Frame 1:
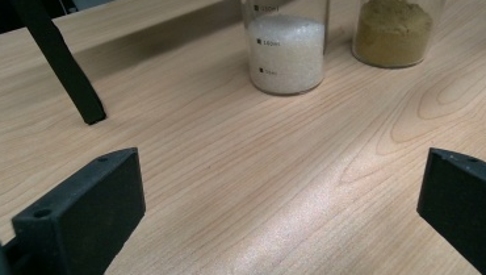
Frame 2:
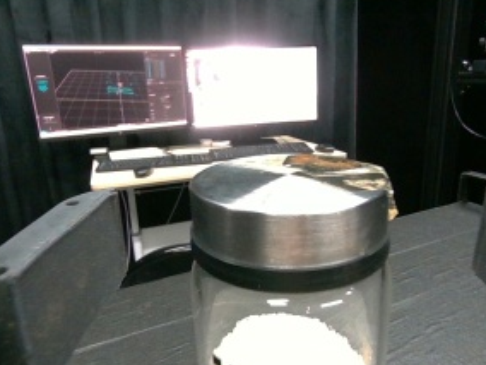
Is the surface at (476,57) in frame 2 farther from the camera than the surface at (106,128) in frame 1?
Yes.
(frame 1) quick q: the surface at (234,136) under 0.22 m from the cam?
Yes.
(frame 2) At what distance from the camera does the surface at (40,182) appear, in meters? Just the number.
1.882
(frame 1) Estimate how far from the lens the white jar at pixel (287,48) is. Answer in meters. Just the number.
0.153
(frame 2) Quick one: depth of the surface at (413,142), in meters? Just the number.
1.332
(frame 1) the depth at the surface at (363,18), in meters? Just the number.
0.180
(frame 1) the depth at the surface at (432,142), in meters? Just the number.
0.134
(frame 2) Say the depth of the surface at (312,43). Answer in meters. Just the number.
2.095
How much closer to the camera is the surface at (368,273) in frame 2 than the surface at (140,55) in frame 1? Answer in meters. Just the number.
0.132
